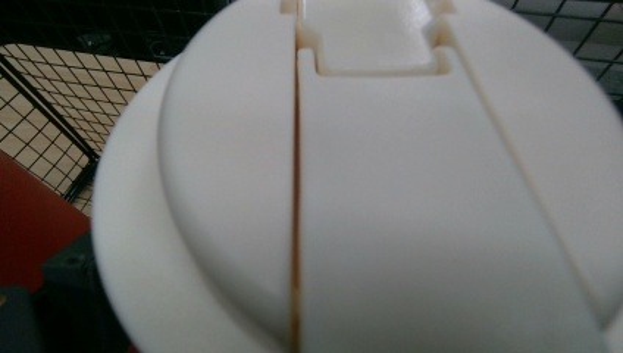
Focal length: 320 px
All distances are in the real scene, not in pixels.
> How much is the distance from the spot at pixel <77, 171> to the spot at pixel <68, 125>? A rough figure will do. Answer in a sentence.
The spot at pixel <77, 171> and the spot at pixel <68, 125> sit about 4 centimeters from each other.
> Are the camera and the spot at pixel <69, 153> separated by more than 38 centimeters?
no
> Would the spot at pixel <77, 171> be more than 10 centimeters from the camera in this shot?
yes
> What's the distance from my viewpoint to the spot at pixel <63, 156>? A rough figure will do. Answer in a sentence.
Looking through the camera, the spot at pixel <63, 156> is about 28 centimeters away.
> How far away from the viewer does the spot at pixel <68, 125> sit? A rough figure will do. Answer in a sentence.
The distance from the camera to the spot at pixel <68, 125> is 24 centimeters.
